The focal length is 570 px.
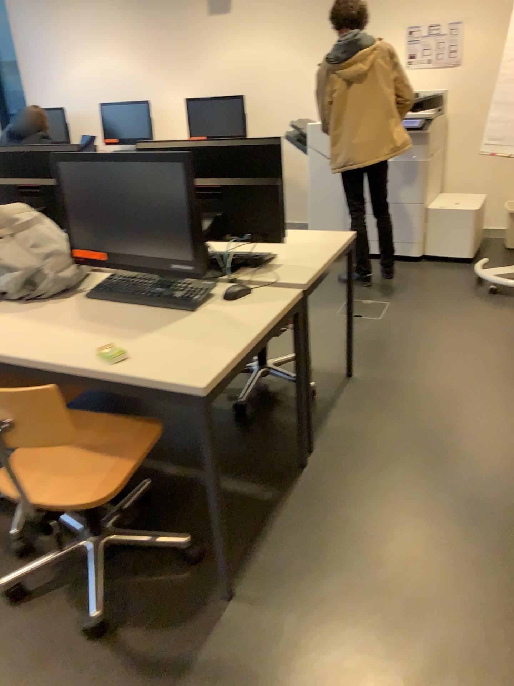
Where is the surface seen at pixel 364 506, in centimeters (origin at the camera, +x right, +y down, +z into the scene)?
(38, 60, 200)

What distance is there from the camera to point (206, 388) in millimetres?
1405

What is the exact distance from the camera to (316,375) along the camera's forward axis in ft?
9.41

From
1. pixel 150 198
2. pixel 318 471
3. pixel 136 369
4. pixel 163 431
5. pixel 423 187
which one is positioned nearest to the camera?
pixel 136 369

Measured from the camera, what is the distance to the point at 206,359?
152cm

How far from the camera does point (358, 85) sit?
134 inches

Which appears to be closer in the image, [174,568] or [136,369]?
[136,369]

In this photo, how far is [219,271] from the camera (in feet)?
7.02

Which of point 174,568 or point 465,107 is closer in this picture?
point 174,568

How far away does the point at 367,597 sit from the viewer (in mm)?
1653

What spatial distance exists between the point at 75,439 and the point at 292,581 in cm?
78

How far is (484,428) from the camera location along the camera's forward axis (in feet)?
7.72

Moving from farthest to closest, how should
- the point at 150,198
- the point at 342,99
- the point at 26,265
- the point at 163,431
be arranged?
the point at 342,99, the point at 163,431, the point at 26,265, the point at 150,198

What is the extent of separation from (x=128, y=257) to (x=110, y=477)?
2.56 feet

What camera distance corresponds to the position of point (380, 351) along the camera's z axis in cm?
306

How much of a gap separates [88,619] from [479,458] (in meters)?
1.49

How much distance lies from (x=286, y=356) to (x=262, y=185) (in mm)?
1171

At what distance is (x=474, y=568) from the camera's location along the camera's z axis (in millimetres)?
1720

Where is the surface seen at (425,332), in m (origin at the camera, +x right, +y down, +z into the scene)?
(0.97, -0.02, 3.25)

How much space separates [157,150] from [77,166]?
0.33m

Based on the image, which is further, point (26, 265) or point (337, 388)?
point (337, 388)

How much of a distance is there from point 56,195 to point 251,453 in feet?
4.60

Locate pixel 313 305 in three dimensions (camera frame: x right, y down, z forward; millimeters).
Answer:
(379, -198, 3760)
